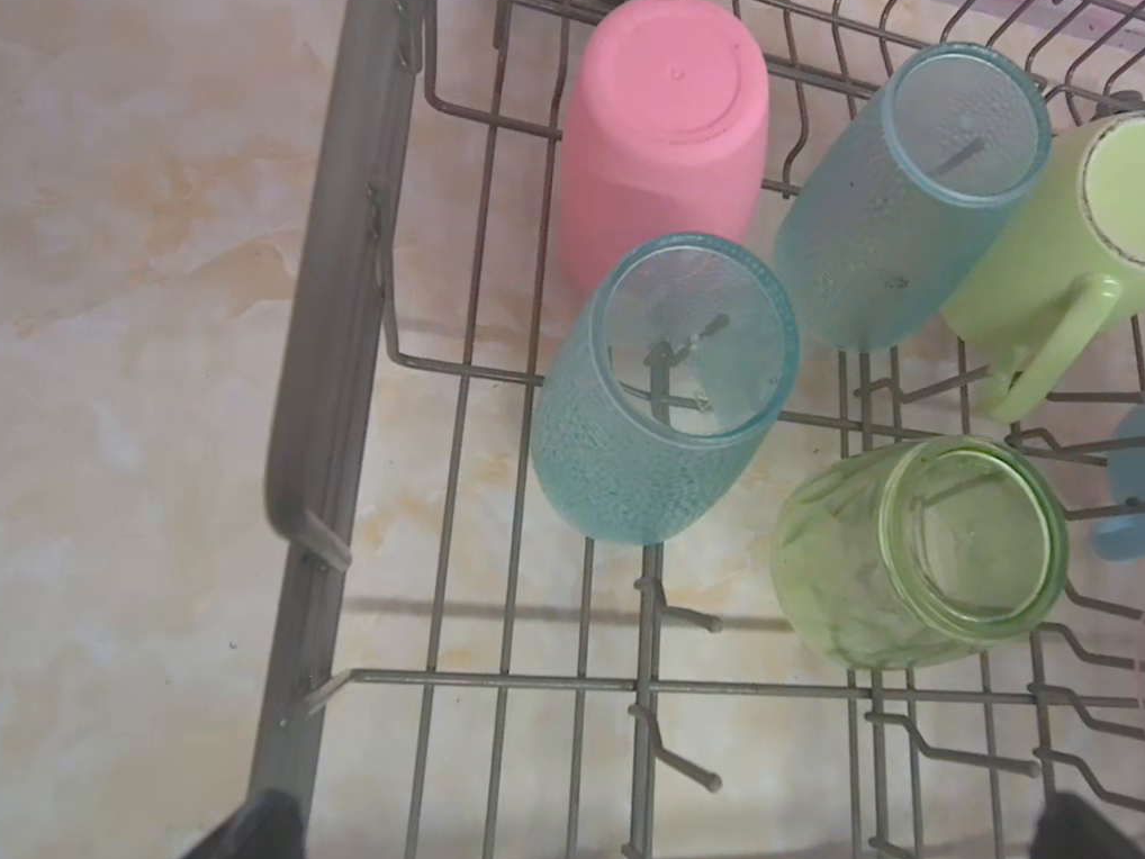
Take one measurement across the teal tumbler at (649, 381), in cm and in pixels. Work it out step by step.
Actual size ≈ 5.7 cm
Edges: (570, 333), (756, 448)
Size in the image = √((756 − 570)² + (448 − 333)²) = 219 px
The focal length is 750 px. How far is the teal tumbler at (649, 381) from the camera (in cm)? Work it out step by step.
Distance = focal length × actual size / size in the image = 750 × 5.7 / 219 = 19.5 cm
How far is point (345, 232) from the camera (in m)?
0.124
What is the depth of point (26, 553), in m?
0.268
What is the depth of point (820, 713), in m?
0.345
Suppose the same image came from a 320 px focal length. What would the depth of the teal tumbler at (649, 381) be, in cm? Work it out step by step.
Distance = focal length × actual size / size in the image = 320 × 5.7 / 219 = 8.3 cm
